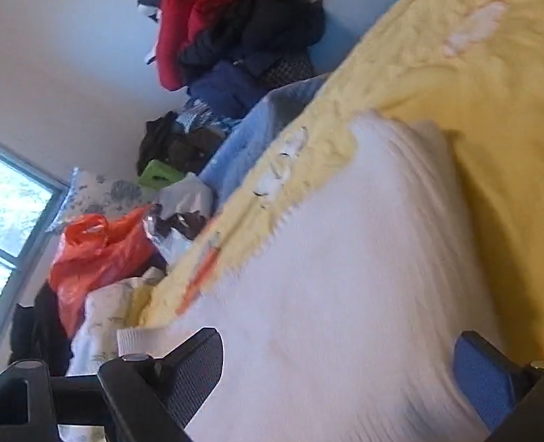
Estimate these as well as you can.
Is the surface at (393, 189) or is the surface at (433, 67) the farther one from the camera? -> surface at (433, 67)
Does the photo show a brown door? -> No
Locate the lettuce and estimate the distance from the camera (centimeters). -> Not in the image
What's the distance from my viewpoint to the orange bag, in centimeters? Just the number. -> 105.5
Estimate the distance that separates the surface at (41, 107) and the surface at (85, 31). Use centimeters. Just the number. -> 57.2
